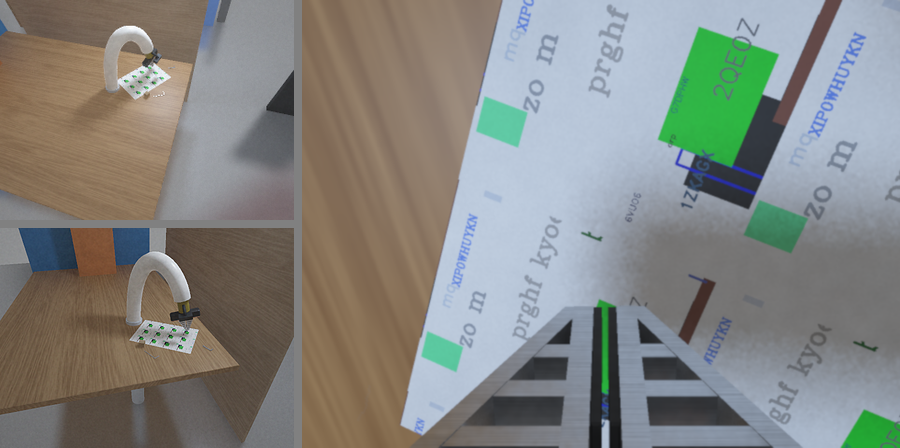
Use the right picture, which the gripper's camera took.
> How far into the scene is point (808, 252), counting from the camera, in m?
0.119m
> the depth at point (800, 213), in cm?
11.7cm
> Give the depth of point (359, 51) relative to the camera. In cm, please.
13.0cm
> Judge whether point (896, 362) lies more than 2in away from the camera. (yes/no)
Yes
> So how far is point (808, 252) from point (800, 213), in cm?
0.9cm
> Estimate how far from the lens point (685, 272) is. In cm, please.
12.7cm
